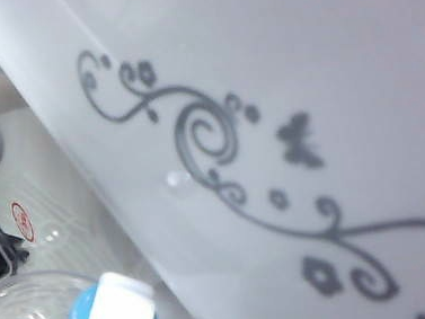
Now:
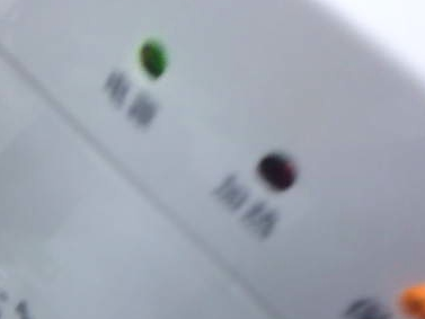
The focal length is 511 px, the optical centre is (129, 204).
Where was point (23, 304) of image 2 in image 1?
[298, 123]
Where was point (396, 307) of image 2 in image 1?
out of view
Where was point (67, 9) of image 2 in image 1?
out of view
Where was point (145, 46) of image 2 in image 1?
out of view
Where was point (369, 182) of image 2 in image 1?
out of view
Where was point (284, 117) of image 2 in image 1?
out of view
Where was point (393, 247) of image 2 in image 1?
out of view
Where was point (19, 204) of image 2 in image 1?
out of view
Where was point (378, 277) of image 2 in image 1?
out of view
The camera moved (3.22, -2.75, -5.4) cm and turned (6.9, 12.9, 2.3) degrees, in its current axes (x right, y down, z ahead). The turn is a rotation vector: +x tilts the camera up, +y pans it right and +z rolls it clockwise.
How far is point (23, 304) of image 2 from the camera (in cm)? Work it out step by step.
Match in image 1: (298, 123)
Lens distortion: small
Without the rotation = (298, 123) rotated by (-6.9, -12.9, -2.3) degrees = (174, 184)
Disparity in x = 174 - 23 = 151 px
Pixels from centre = 174 - 129 = 45 px
Depth = (focal length * move right - pixels from centre * move ahead) / disparity = (511 * 3.22 - 45 * (-5.4)) / 151 = (1645.42 - (-243)) / 151 = 1888.42 / 151 = 12.5 cm
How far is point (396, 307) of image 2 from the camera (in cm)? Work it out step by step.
Match in image 1: out of view, so can't triangulate
Depth ≈ 6.5 cm
